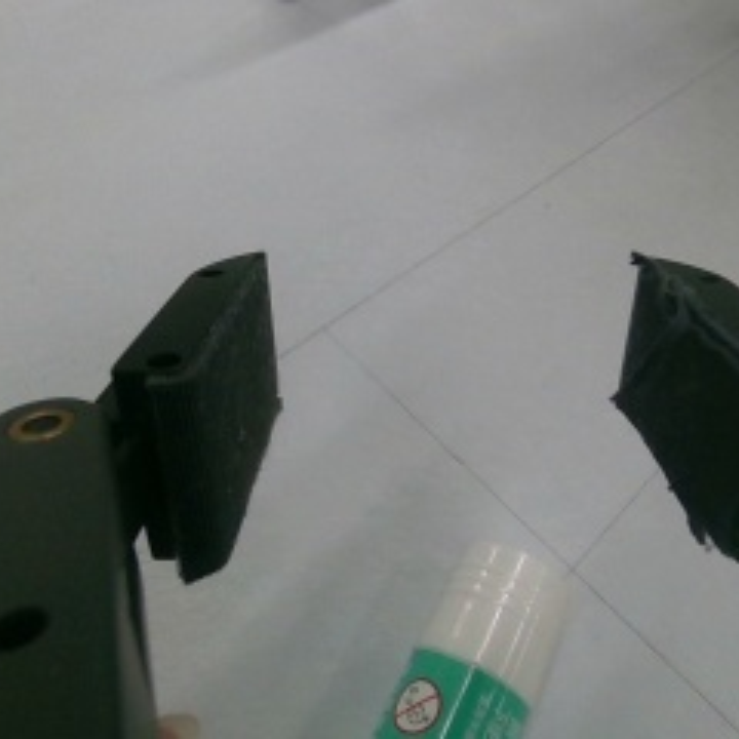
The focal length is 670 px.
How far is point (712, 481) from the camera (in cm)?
8.7
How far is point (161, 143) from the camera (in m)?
0.222
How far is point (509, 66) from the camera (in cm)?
27.3
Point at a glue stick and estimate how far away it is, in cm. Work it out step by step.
Position in the image: (478, 648)
Edge pixels: (426, 633), (541, 687)
Size in the image = √((541 − 426)² + (687 − 633)²) = 127 px
Real size ≈ 2.4 cm
Depth = focal length × real size / size in the image = 670 × 2.4 / 127 = 12.7 cm
